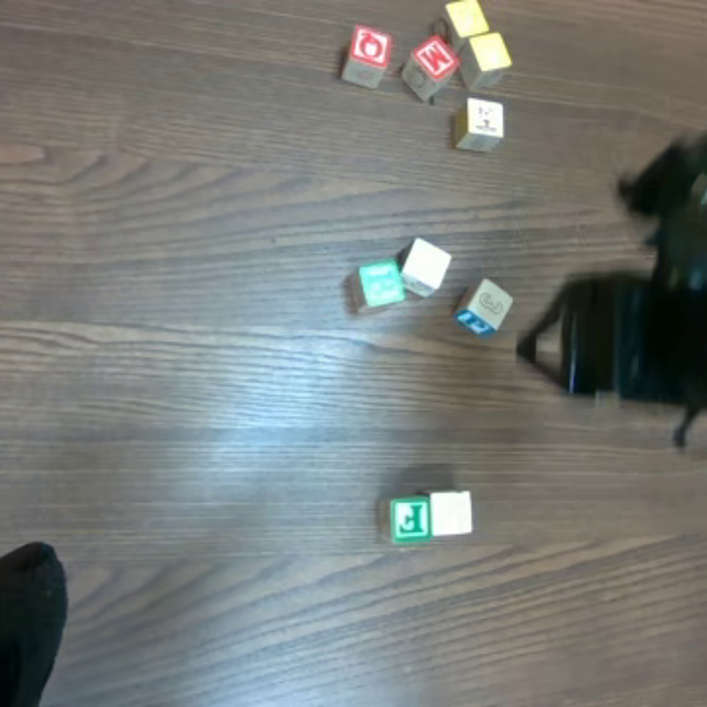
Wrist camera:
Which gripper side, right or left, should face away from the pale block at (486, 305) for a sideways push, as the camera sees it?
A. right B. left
B
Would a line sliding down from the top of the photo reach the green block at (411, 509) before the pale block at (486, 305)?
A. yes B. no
B
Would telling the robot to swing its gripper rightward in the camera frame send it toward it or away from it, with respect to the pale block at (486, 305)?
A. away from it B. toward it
B
